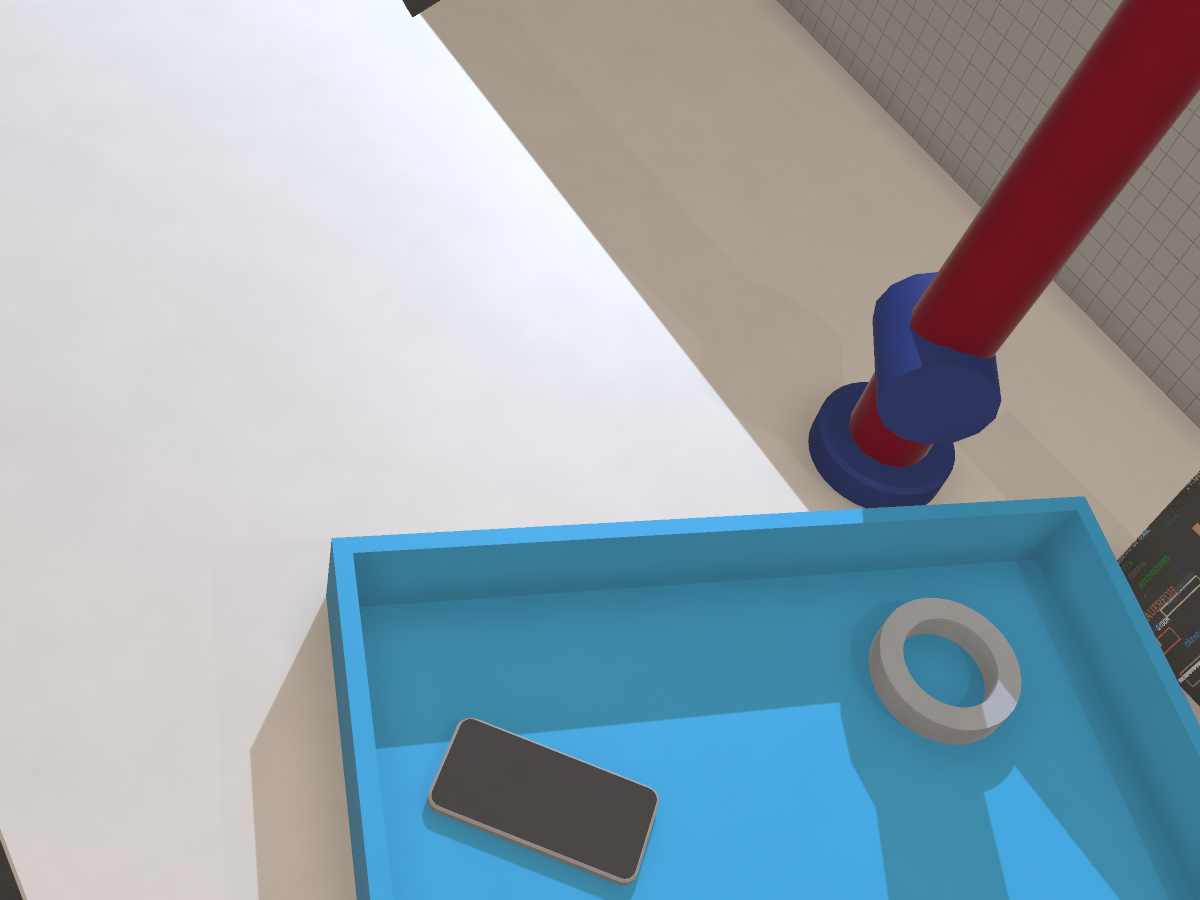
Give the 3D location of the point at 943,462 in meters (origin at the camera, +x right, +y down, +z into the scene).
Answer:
(0.289, 0.011, 1.134)

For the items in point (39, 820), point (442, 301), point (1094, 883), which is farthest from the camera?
point (442, 301)

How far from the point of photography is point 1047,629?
1089 millimetres

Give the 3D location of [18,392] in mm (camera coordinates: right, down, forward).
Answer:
(-443, -44, 1026)

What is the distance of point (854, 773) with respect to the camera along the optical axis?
0.972 meters

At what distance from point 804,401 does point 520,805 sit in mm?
470

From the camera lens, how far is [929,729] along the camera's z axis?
3.260 feet

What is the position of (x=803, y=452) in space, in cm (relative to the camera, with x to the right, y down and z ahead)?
(17.5, 0.2, 115.6)

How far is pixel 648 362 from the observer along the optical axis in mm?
1182

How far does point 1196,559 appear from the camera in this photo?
1028mm

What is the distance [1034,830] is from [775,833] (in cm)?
19.8

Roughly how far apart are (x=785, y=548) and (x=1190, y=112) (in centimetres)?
55.2

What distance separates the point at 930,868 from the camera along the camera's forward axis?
36.94 inches

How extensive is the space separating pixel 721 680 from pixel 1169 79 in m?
0.503

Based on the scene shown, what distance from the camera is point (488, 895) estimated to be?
862 mm

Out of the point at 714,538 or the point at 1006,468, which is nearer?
the point at 714,538

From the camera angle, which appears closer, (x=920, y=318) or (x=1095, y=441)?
(x=920, y=318)

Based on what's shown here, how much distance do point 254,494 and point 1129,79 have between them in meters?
0.667

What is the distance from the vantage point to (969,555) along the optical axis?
110.2cm

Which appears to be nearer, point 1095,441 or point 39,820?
point 39,820

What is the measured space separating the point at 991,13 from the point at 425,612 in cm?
83.0

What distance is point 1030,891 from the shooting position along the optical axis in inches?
37.15

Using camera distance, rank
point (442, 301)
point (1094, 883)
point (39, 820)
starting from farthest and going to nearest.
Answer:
point (442, 301) > point (1094, 883) > point (39, 820)
